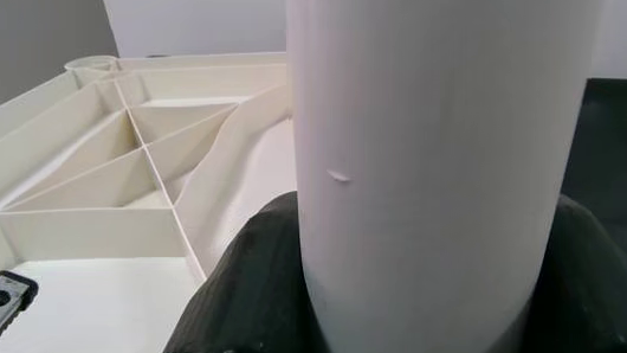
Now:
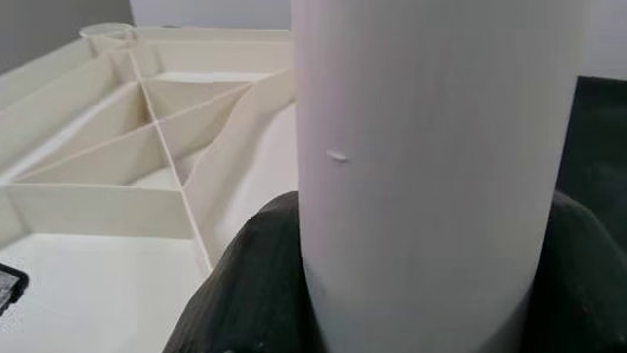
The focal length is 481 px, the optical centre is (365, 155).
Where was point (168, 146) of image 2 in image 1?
[157, 168]
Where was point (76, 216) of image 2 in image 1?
[69, 240]
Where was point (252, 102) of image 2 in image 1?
[238, 123]
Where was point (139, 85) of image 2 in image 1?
[125, 113]
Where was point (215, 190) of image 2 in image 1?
[206, 207]
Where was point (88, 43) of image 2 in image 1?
[73, 75]
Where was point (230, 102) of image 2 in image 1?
[216, 124]
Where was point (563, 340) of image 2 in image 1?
on the gripper
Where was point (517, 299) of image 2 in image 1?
on the gripper
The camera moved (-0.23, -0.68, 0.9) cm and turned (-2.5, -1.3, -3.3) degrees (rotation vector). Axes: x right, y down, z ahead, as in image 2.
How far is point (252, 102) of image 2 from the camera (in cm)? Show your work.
Match in image 1: (238, 123)
Lens distortion: small
Corrected for the turn = (238, 123) rotated by (2.5, 1.3, 3.3) degrees = (252, 95)
Disparity in y = 95 - 102 = -7 px, too small to triangulate
Depth: about 38.7 cm
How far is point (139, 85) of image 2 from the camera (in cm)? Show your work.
Match in image 1: (125, 113)
Lens distortion: small
Corrected for the turn = (125, 113) rotated by (2.5, 1.3, 3.3) degrees = (141, 79)
Disparity in y = 79 - 85 = -6 px, too small to triangulate
Depth: about 40.1 cm
